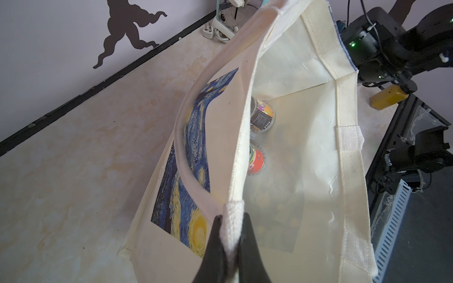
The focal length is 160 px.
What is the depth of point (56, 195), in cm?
33.4
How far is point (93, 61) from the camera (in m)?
0.406
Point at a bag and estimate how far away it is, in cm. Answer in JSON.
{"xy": [283, 62], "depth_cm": 26.8}
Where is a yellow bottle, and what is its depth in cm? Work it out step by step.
Location: (390, 95)
Opposite edges: (384, 89), (392, 104)
Size in the image = √((392 − 384)² + (104 − 89)²) = 17 px
Real size ≈ 5.4 cm
Depth = focal length × real size / size in the image = 160 × 5.4 / 17 = 50.8 cm
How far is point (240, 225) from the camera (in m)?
0.075
